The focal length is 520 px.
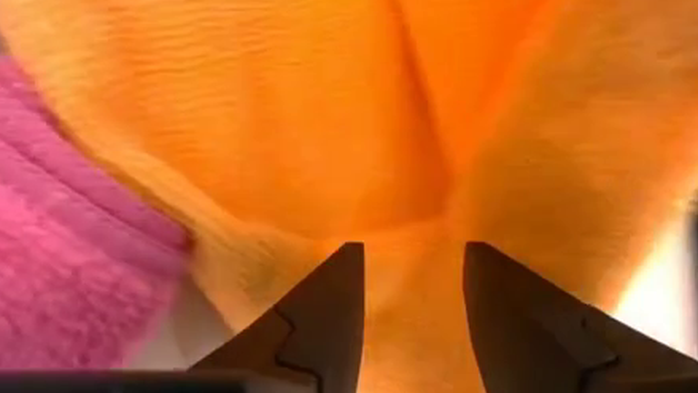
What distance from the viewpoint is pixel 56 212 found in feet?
0.295

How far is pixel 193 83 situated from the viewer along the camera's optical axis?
106mm

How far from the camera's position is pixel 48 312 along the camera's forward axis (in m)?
0.088

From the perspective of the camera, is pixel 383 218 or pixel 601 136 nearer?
pixel 601 136

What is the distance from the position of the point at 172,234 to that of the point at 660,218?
9.7 cm

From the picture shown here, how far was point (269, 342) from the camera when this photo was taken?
0.065 meters

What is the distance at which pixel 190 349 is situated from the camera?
11.4 centimetres

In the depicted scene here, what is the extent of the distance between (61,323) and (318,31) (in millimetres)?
79

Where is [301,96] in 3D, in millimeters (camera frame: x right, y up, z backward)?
(-11, 23, -120)

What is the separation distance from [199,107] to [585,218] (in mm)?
83

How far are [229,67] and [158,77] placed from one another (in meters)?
0.015

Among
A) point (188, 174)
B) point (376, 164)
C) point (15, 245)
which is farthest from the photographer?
point (376, 164)

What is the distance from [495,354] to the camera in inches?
3.44

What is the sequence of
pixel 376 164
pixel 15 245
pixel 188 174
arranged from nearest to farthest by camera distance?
pixel 15 245
pixel 188 174
pixel 376 164

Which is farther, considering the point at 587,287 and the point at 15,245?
the point at 587,287

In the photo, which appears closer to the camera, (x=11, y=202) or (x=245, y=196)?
(x=11, y=202)

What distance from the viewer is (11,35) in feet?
0.296

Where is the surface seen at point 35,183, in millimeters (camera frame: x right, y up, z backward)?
(-53, 2, -89)

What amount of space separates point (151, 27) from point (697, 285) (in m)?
0.294

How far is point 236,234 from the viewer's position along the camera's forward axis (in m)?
0.107

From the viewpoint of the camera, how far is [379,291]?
4.88 inches

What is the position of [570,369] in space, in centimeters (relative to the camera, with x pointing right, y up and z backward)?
(2.7, -2.1, -6.2)
